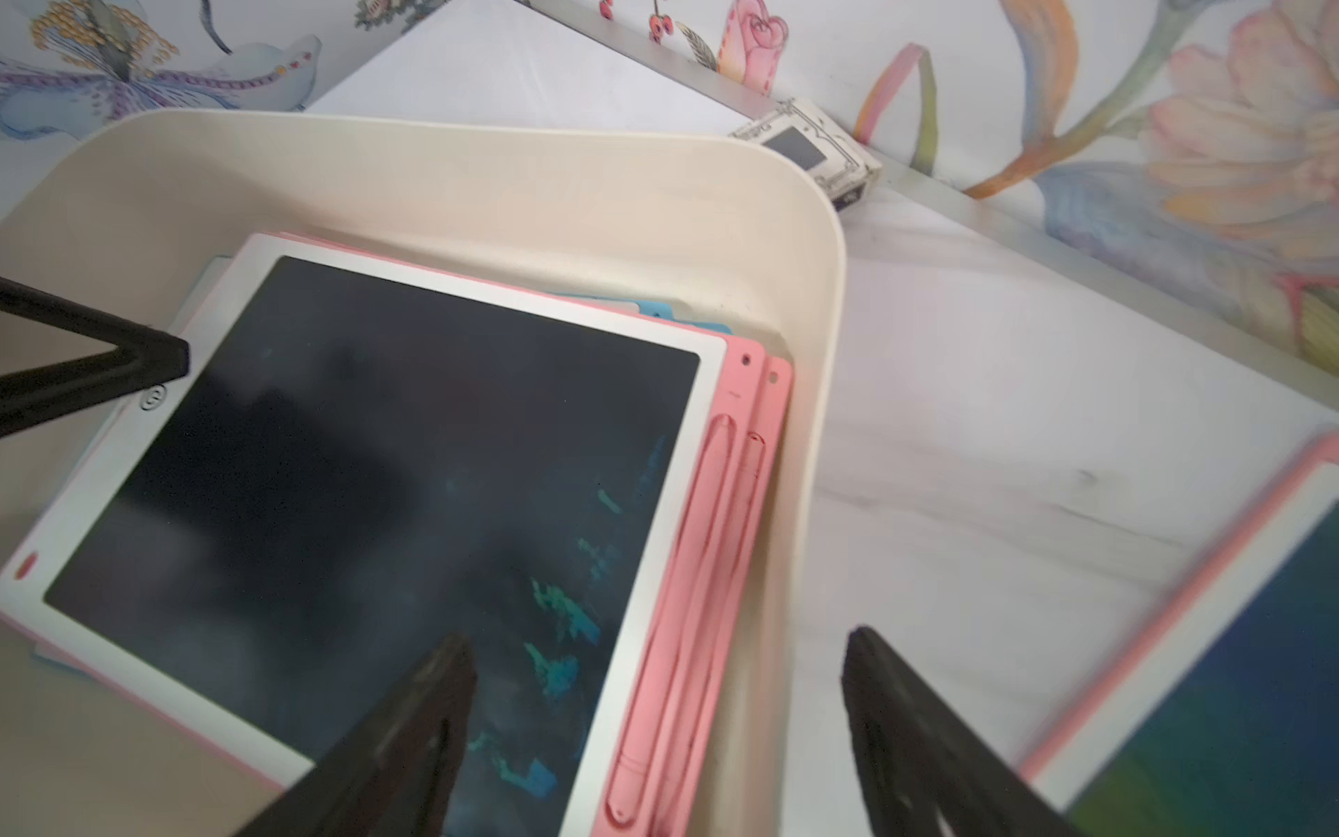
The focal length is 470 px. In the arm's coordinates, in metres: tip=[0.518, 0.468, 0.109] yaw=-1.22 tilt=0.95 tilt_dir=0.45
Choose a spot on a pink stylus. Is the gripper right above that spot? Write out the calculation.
Pink stylus: pixel (662, 646)
Going straight down, the gripper lands at: (682, 666)
Offset right in the picture ≈ -0.006 m
Offset up in the picture ≈ 0.006 m
Picture right, in the arm's axes = (cos(yaw), sin(yaw)) = (cos(-1.22), sin(-1.22)) = (0.344, -0.939)
Picture up, in the arm's axes = (-sin(yaw), cos(yaw)) = (0.939, 0.344)
Move = offset right · picture right + offset up · picture up = -0.006 · (0.344, -0.939) + 0.006 · (0.939, 0.344) = (0.004, 0.008) m
New position = tip + move = (0.518, 0.468) + (0.004, 0.008) = (0.522, 0.476) m
Length of the move = √(0.004² + 0.008²) = 0.009 m
Lined up (within 0.02 m)? 0.009 < 0.02, so yes
